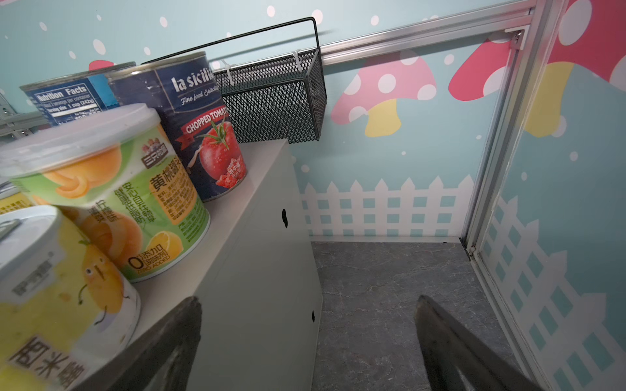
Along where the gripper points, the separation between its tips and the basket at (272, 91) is 240 millimetres.
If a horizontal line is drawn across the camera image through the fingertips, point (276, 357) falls below it.
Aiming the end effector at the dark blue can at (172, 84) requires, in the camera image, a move up.
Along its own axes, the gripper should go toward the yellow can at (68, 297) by 96 millimetres to the left and 10 millimetres up.
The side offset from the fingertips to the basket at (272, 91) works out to 41 millimetres to the left.
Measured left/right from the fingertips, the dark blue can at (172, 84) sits 94 millimetres to the left.
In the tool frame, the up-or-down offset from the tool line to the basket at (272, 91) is 63 millimetres up.
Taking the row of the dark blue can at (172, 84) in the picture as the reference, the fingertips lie below it.
